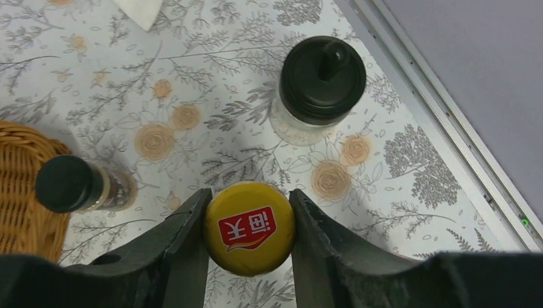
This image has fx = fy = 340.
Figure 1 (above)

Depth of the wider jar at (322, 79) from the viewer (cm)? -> It's roughly 24.3 cm from the lens.
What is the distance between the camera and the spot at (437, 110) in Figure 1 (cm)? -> About 38.7 cm.
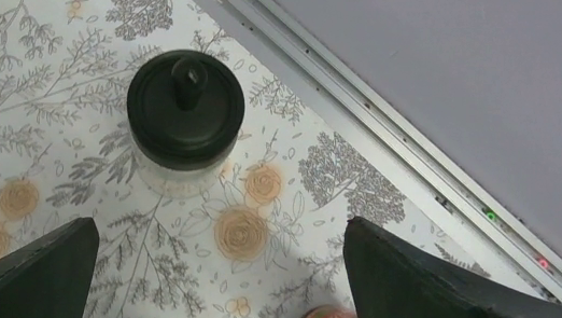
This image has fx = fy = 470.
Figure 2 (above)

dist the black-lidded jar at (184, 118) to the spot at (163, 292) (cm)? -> Somewhere around 14.4 cm.
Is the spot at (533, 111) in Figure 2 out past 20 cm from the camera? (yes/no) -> Yes
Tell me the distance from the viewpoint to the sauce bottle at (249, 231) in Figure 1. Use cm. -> It's 11.5 cm away.
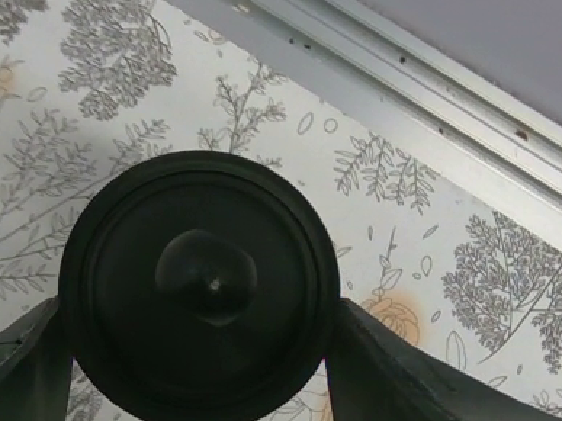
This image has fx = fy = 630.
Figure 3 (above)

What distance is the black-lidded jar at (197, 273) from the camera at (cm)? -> Depth: 11.8 cm.
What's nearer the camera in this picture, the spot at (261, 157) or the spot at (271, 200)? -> That would be the spot at (271, 200).
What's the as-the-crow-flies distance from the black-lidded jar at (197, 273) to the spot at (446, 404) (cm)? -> About 5.2 cm.
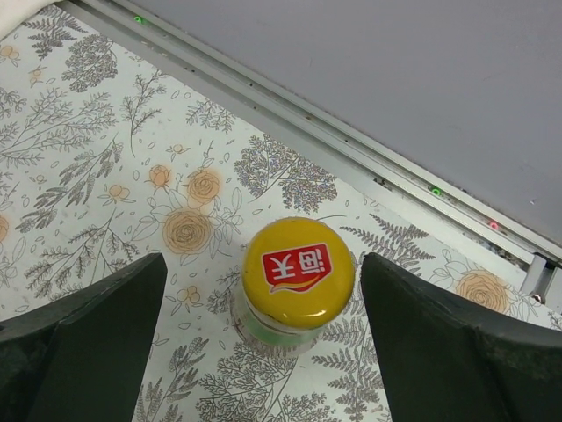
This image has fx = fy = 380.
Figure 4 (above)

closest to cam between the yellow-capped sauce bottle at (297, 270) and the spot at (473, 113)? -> Closer: the yellow-capped sauce bottle at (297, 270)
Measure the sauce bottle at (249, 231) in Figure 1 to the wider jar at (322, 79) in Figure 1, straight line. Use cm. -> I'd say 15.6 cm.
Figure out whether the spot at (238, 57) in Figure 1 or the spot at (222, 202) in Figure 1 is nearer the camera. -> It looks like the spot at (222, 202) in Figure 1 is nearer.
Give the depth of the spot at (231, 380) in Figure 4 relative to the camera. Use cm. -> It's roughly 27.1 cm from the lens.
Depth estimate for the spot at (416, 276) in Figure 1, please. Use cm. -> I'd say 3.9 cm.
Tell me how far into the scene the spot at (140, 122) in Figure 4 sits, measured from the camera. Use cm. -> Maybe 33.8 cm.
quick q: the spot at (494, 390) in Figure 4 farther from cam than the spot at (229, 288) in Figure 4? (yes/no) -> No
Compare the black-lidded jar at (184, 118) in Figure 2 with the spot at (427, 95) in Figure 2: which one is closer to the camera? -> That would be the black-lidded jar at (184, 118) in Figure 2.
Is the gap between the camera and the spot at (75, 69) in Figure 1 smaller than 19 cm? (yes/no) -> No
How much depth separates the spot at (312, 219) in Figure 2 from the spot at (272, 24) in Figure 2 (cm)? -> Looks like 6.1 cm.
